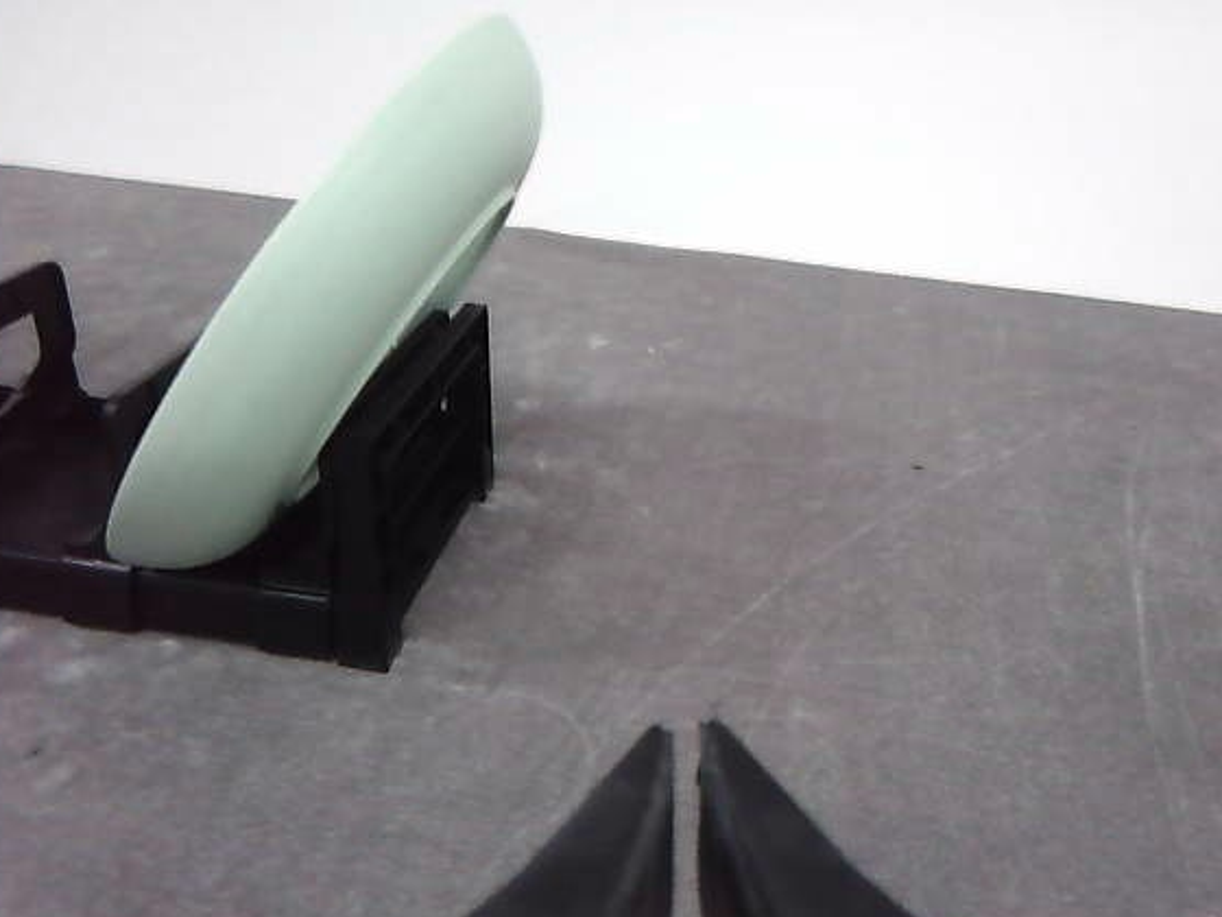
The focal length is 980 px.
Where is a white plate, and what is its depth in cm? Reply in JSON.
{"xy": [376, 252], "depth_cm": 23.0}
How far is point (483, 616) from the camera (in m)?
0.337
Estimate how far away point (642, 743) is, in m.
0.118
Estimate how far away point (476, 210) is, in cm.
26.2
